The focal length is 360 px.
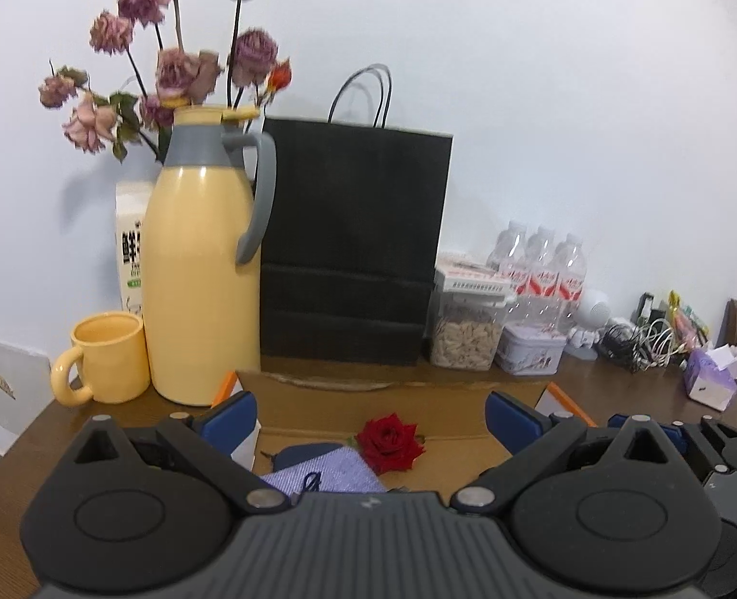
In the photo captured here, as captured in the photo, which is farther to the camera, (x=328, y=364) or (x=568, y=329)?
(x=568, y=329)

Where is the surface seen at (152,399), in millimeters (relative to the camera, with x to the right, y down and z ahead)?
(-246, 113, 344)

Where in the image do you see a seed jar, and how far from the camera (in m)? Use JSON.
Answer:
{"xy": [465, 335], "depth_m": 0.499}

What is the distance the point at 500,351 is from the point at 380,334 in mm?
201

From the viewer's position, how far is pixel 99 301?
56.1cm

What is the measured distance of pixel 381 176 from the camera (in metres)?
0.44

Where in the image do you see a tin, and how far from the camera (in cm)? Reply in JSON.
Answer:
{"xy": [533, 352], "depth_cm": 50.9}

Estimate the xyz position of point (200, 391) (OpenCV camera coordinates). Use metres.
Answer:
(-0.180, 0.098, 0.345)

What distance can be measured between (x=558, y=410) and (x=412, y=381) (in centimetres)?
20.8

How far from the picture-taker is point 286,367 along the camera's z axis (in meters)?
0.47

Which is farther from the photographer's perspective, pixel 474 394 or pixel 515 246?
pixel 515 246

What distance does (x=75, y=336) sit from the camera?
0.991 feet

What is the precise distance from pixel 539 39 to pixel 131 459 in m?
0.76

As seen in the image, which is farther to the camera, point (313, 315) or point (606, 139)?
point (606, 139)

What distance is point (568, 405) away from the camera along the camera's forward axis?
309mm

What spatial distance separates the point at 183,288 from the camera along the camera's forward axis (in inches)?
12.37

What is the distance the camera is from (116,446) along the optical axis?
6.7 cm

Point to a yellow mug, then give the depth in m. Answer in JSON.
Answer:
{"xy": [105, 357], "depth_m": 0.300}

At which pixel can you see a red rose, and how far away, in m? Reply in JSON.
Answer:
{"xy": [389, 442], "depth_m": 0.301}

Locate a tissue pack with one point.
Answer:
(713, 376)

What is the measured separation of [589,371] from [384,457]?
456mm

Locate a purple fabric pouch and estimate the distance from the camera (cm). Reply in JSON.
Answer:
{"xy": [326, 474], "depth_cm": 24.2}

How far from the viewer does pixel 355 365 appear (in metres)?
0.50
